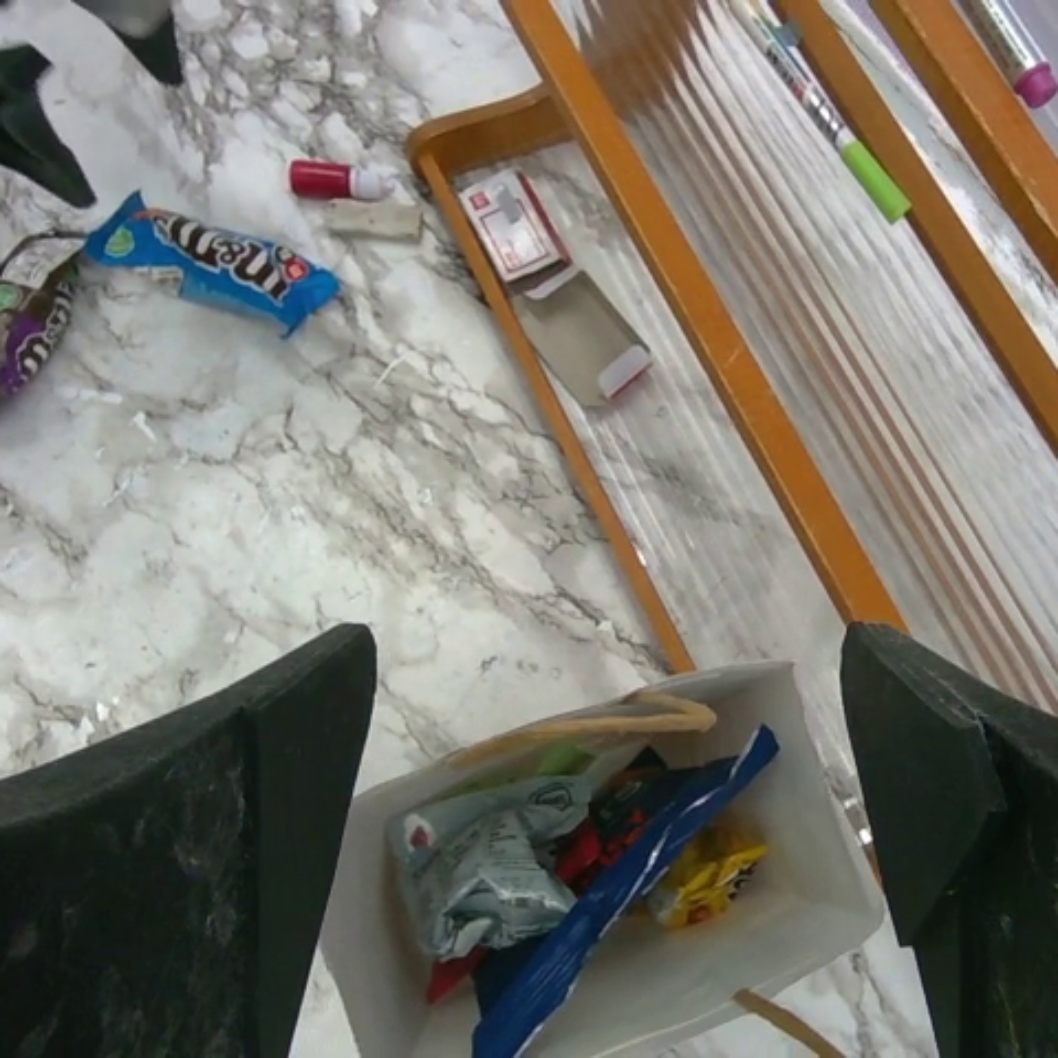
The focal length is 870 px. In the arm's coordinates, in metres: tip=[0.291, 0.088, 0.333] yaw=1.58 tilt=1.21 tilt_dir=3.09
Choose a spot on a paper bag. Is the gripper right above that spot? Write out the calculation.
Paper bag: at (803, 827)
Where the gripper would land: (544, 749)
Gap right in the image ≈ 0.087 m
Gap up in the image ≈ -0.032 m
Image right, in the arm's axes = (cos(yaw), sin(yaw)) = (cos(1.58), sin(1.58)) = (-0.009, 1.000)
Image up, in the arm's axes = (-sin(yaw), cos(yaw)) = (-1.000, -0.009)
Move = gap right * image right + gap up * image up = 0.087 * (-0.009, 1.000) + (-0.032) * (-1.000, -0.009) = (0.031, 0.087) m
New position = tip + move = (0.291, 0.088) + (0.031, 0.087) = (0.322, 0.175) m
Length of the move = sqrt(0.031^2 + 0.087^2) = 0.092 m
Lined up (within 0.02 m)? 0.092 >= 0.02, so no
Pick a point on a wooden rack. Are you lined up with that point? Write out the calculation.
Wooden rack: at (746, 375)
Where the gripper would land: (544, 749)
Gap right in the image ≈ 0.074 m
Gap up in the image ≈ 0.143 m
Image right, in the arm's axes = (cos(yaw), sin(yaw)) = (cos(1.58), sin(1.58)) = (-0.009, 1.000)
Image up, in the arm's axes = (-sin(yaw), cos(yaw)) = (-1.000, -0.009)
Move = gap right * image right + gap up * image up = 0.074 * (-0.009, 1.000) + 0.143 * (-1.000, -0.009) = (-0.144, 0.073) m
New position = tip + move = (0.291, 0.088) + (-0.144, 0.073) = (0.147, 0.161) m
Length of the move = sqrt((-0.144)^2 + 0.073^2) = 0.161 m
Lined up (within 0.02 m)? 0.161 >= 0.02, so no
